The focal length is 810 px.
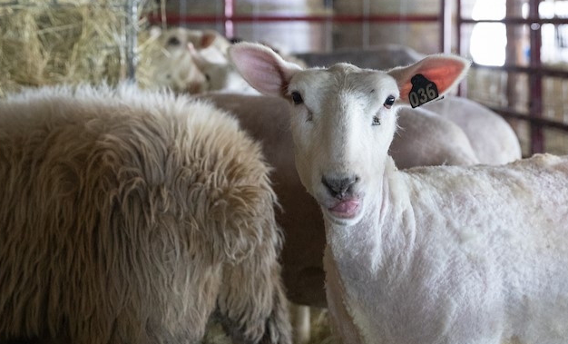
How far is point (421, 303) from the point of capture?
2369 millimetres

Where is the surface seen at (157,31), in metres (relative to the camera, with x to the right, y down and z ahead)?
(-0.95, -1.06, 6.12)

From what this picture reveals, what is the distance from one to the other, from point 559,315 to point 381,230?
2.11ft

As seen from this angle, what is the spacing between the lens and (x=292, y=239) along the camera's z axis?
139 inches

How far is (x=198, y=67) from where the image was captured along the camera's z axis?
5.89m

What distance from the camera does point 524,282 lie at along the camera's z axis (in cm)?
246

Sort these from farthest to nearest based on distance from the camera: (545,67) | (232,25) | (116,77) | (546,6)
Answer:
(546,6), (232,25), (545,67), (116,77)

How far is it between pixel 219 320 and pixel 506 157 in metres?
2.14

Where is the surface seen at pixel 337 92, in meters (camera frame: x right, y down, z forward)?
(0.15, -0.23, 2.32)

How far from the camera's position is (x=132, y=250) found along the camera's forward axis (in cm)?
265

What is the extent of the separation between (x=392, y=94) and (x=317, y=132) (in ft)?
0.87

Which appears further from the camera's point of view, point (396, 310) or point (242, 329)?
point (242, 329)

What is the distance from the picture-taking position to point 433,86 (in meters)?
2.45

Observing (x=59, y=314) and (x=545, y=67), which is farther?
(x=545, y=67)

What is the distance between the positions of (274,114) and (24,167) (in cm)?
126

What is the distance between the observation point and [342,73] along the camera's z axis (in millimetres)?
2386

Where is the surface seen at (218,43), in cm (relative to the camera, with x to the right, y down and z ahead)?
(-55, -107, 678)

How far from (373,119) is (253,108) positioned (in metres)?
1.63

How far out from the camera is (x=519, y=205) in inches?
101

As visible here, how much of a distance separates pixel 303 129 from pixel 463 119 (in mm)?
2343

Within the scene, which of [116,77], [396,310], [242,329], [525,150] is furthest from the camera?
[525,150]

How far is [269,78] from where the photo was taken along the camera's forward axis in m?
2.58
